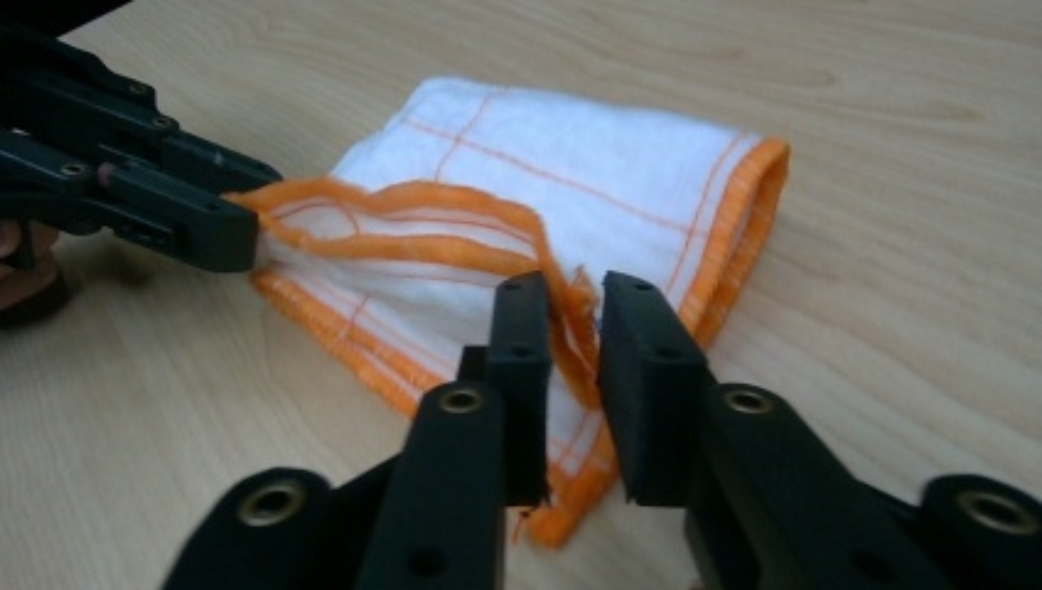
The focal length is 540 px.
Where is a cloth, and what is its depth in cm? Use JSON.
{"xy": [512, 180], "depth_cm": 17.1}
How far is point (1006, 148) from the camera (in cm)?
17.9
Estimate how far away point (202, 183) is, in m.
0.181
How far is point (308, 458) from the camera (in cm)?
16.0
